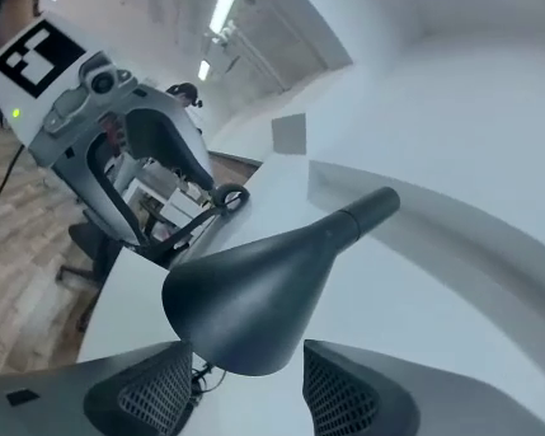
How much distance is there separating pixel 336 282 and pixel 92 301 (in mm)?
1369

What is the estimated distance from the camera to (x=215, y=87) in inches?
214.21

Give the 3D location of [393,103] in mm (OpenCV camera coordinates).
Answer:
(571, -550, 800)

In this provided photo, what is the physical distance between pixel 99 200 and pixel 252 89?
5051mm

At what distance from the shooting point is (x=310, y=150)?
3.129ft

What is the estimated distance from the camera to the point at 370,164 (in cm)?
67.4

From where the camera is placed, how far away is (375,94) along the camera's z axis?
95.1 cm

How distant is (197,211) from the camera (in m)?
1.38

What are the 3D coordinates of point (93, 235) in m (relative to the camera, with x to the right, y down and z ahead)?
(-0.904, 0.059, 0.738)

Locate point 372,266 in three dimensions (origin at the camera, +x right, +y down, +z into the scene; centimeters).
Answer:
(34.0, 15.3, 60.3)

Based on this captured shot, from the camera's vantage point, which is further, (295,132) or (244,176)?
(244,176)

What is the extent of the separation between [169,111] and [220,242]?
2.873 ft

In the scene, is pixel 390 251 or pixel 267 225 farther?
pixel 267 225

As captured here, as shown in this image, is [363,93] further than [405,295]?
Yes

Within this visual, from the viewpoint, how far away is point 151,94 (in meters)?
0.14

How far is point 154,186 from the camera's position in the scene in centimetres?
132.5

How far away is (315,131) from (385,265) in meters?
0.69

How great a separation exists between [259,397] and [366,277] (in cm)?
49.6

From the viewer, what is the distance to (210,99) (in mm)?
5540

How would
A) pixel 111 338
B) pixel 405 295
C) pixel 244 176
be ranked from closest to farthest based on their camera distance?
pixel 111 338 < pixel 405 295 < pixel 244 176

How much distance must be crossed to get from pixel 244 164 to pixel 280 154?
108.7 cm

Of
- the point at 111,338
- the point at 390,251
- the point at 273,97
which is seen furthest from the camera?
the point at 273,97

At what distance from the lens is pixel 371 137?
758mm
